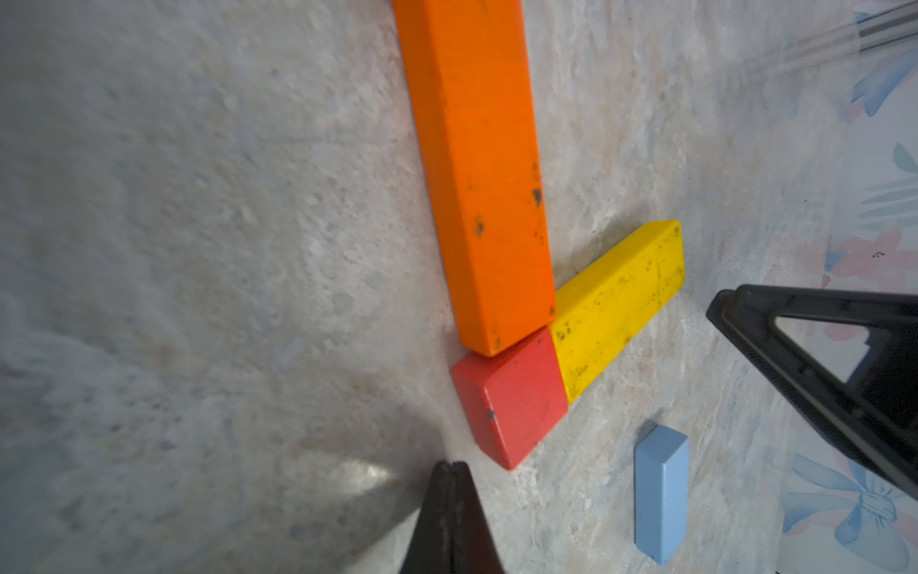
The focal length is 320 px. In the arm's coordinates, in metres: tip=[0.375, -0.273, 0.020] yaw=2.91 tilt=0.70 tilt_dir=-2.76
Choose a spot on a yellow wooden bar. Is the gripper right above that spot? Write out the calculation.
Yellow wooden bar: at (616, 298)
Going straight down, the gripper lands at: (444, 466)
Offset right in the image ≈ 0.063 m
Offset up in the image ≈ 0.046 m
Image right, in the arm's axes = (cos(yaw), sin(yaw)) = (cos(2.91), sin(2.91)) = (-0.973, 0.230)
Image up, in the arm's axes = (-sin(yaw), cos(yaw)) = (-0.230, -0.973)
Move = offset right · image right + offset up · image up = 0.063 · (-0.973, 0.230) + 0.046 · (-0.230, -0.973) = (-0.072, -0.030) m
New position = tip + move = (0.375, -0.273) + (-0.072, -0.030) = (0.303, -0.303) m
Length of the move = √((-0.072)² + (-0.030)²) = 0.078 m
Lined up (within 0.02 m)? 0.078 ≥ 0.02, so no
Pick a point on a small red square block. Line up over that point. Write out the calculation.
Small red square block: at (516, 393)
Going straight down, the gripper lands at: (444, 466)
Offset right in the image ≈ 0.014 m
Offset up in the image ≈ 0.024 m
Image right, in the arm's axes = (cos(yaw), sin(yaw)) = (cos(2.91), sin(2.91)) = (-0.973, 0.230)
Image up, in the arm's axes = (-sin(yaw), cos(yaw)) = (-0.230, -0.973)
Move = offset right · image right + offset up · image up = 0.014 · (-0.973, 0.230) + 0.024 · (-0.230, -0.973) = (-0.019, -0.020) m
New position = tip + move = (0.375, -0.273) + (-0.019, -0.020) = (0.356, -0.293) m
Length of the move = √((-0.019)² + (-0.020)²) = 0.028 m
Lined up to begin with (within 0.02 m)? 0.028 ≥ 0.02, so no
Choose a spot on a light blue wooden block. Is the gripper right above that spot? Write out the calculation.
Light blue wooden block: at (661, 497)
Going straight down, the gripper lands at: (444, 466)
Offset right in the image ≈ 0.123 m
Offset up in the image ≈ -0.053 m
Image right, in the arm's axes = (cos(yaw), sin(yaw)) = (cos(2.91), sin(2.91)) = (-0.973, 0.230)
Image up, in the arm's axes = (-sin(yaw), cos(yaw)) = (-0.230, -0.973)
Move = offset right · image right + offset up · image up = 0.123 · (-0.973, 0.230) + (-0.053) · (-0.230, -0.973) = (-0.107, 0.080) m
New position = tip + move = (0.375, -0.273) + (-0.107, 0.080) = (0.268, -0.193) m
Length of the move = √((-0.107)² + 0.080²) = 0.134 m
Lined up (within 0.02 m)? 0.134 ≥ 0.02, so no
